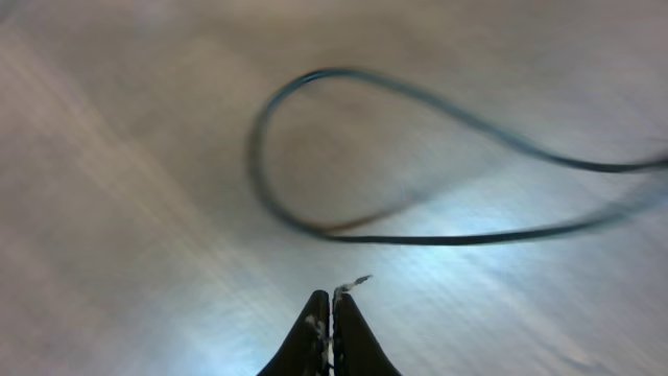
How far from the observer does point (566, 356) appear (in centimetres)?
23.5

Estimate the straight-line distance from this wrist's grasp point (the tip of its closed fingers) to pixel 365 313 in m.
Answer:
0.159

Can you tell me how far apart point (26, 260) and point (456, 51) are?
35.6cm

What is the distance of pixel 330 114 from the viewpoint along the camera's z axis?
23.7 centimetres

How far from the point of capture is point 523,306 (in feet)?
0.771

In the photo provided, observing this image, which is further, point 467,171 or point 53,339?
point 53,339

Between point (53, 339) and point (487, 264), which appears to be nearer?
point (487, 264)

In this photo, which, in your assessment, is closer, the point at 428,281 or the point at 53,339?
the point at 428,281

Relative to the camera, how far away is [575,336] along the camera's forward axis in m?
0.234

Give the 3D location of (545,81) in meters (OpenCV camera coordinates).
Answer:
(0.141, -0.072, 0.226)

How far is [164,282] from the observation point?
0.253 m

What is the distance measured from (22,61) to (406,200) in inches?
11.90

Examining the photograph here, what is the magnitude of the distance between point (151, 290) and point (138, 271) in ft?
0.059

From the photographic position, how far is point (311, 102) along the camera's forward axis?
237mm

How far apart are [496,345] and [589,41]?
0.708 ft

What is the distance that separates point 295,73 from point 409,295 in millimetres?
175

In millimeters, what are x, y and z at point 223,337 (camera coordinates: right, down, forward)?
(-83, 111, 251)

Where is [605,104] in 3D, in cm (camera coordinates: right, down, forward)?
(18.1, -5.6, 22.4)

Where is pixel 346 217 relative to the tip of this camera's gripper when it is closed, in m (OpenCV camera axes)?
(0.008, -0.013, 0.145)

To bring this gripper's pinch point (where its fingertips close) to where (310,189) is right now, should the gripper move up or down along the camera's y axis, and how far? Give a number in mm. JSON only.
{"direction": "up", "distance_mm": 33}

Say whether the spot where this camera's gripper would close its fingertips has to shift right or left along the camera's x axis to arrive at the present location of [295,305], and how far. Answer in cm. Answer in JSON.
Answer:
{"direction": "left", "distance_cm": 2.8}

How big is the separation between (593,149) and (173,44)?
0.301 metres

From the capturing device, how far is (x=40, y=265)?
26.0 cm

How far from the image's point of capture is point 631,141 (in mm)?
224

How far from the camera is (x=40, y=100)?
0.827 feet
